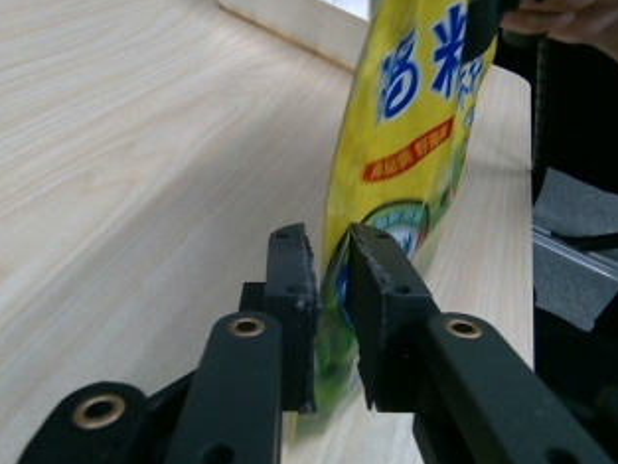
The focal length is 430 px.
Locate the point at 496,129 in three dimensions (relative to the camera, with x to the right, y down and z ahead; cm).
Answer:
(17.9, -9.8, 41.8)

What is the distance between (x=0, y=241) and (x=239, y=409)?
0.191 meters

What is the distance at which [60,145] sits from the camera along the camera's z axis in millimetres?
244

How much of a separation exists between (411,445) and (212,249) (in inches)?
5.13

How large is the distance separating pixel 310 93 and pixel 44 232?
24.3cm

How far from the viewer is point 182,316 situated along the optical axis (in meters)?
0.192

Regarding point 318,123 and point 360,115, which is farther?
point 318,123

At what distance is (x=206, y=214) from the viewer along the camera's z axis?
238 mm

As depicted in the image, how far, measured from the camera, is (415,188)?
15.6cm

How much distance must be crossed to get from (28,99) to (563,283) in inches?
56.76

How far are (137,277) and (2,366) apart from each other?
0.062m

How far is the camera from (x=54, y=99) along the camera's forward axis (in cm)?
27.0

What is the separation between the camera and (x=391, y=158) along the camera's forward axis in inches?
5.14

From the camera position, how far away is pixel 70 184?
0.739 ft

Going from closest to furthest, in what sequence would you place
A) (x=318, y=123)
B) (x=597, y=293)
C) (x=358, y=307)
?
(x=358, y=307) < (x=318, y=123) < (x=597, y=293)

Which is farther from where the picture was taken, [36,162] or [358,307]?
[36,162]

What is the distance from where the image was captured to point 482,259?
0.278 meters

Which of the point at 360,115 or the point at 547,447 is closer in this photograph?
the point at 547,447

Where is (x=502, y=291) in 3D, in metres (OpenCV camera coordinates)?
(0.116, 0.036, 0.262)

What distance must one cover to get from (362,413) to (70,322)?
130mm

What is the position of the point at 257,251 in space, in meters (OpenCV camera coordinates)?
(-0.028, 0.011, 0.230)

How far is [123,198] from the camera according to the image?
0.753 ft

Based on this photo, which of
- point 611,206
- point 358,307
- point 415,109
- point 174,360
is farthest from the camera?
point 611,206
